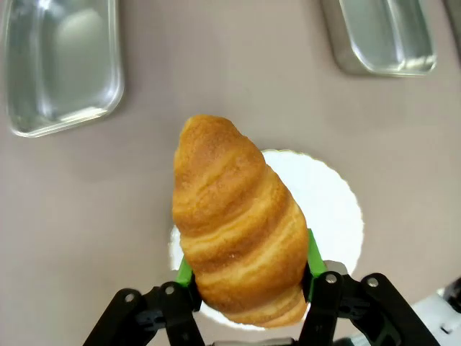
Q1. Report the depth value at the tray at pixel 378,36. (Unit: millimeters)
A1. Approximately 256 mm.

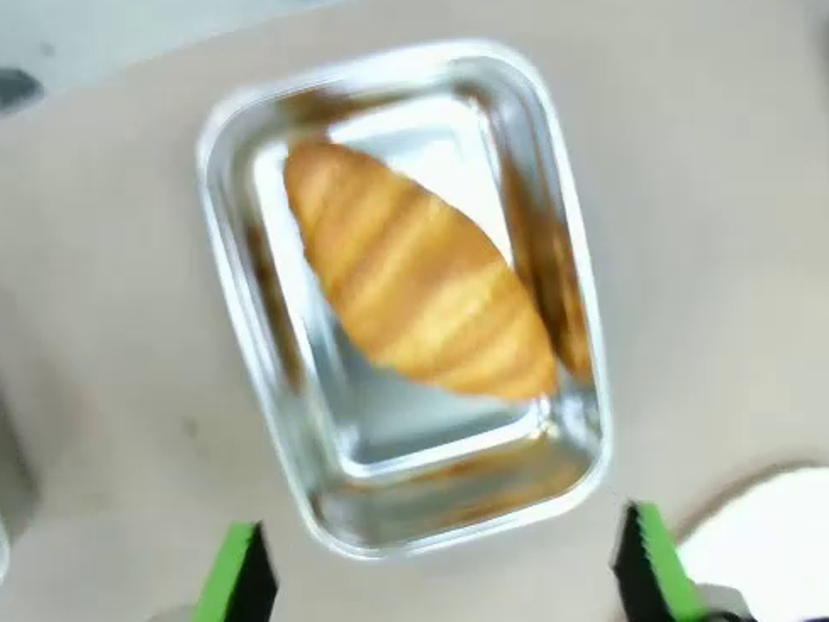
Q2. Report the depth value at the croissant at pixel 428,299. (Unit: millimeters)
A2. Approximately 225 mm.

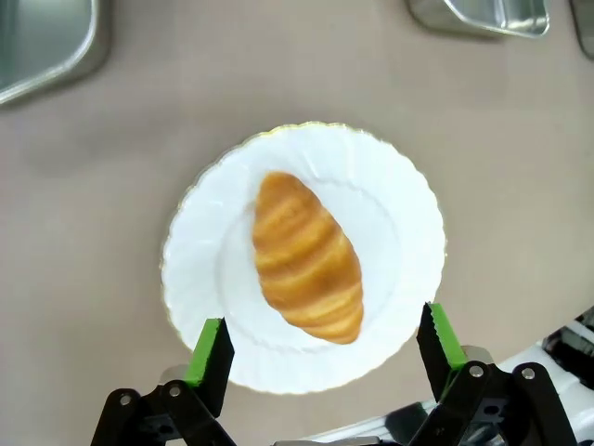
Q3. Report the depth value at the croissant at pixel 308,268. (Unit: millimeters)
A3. Approximately 209 mm.

